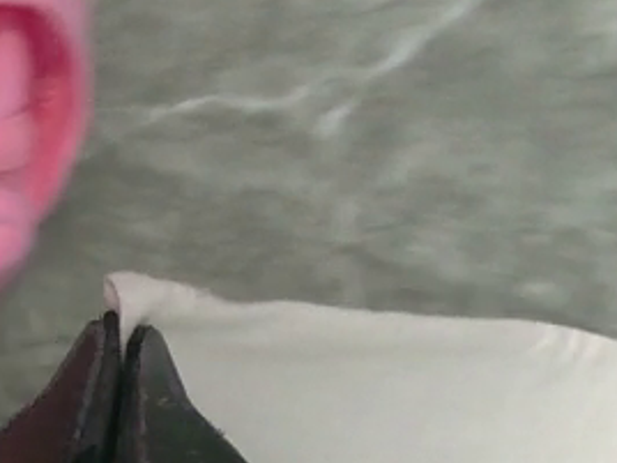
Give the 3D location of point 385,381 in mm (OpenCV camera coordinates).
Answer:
(25, 51, 315)

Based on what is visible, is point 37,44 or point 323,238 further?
point 323,238

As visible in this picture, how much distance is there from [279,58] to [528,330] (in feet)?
0.441

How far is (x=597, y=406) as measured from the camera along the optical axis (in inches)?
13.75

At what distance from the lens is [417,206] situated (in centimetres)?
33.7

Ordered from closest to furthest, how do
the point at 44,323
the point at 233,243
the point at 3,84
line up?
the point at 3,84
the point at 44,323
the point at 233,243

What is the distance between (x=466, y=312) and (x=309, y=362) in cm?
6.5

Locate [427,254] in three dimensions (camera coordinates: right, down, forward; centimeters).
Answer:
(4.1, 0.8, 33.5)

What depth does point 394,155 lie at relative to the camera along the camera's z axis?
0.338m

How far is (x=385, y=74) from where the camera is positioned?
1.125ft

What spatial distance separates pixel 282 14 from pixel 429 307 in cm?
11.8

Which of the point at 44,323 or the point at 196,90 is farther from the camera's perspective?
the point at 196,90

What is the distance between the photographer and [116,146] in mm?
294

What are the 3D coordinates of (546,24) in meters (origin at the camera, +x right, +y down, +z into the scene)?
(0.094, -0.083, 0.379)

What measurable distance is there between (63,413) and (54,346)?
0.181m

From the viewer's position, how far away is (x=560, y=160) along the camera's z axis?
1.207 ft

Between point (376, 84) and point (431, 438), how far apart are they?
0.421 feet

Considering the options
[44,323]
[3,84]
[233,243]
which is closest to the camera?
[3,84]

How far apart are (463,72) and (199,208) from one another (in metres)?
0.123

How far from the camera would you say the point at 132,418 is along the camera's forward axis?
0.100m

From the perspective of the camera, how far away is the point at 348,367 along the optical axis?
12.21 inches

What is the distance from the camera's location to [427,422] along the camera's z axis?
31.7 cm
